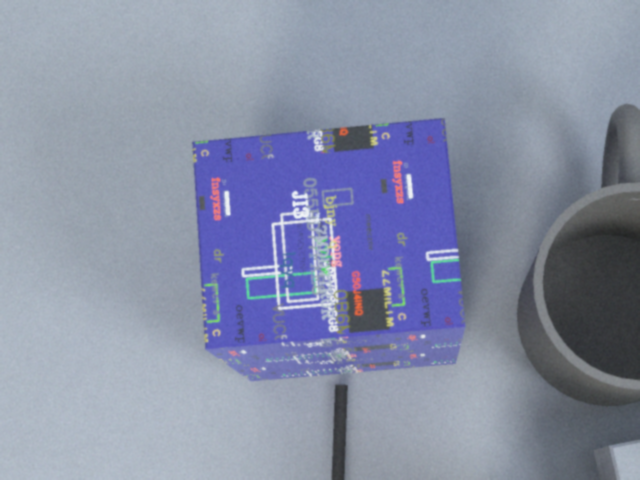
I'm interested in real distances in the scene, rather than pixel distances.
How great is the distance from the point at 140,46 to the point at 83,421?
155mm

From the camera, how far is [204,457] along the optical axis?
538mm

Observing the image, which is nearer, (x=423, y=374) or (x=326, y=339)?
(x=326, y=339)

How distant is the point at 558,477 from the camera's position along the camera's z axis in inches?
20.74

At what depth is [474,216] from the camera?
0.548m

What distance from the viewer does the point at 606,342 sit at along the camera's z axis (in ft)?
1.742

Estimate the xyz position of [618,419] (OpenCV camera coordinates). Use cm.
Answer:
(11.4, 6.9, 52.9)

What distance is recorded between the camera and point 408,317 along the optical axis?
42.3cm

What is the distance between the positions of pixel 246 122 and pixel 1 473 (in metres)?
0.170

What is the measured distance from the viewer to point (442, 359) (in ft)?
1.691

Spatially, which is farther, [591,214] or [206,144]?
[591,214]

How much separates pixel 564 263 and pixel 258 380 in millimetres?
127

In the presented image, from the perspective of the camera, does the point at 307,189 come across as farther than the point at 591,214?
No

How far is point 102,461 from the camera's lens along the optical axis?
0.540 m

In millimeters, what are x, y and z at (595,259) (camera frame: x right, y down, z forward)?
(107, 8, 537)

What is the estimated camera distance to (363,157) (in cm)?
43.3

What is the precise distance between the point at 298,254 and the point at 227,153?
0.040 meters
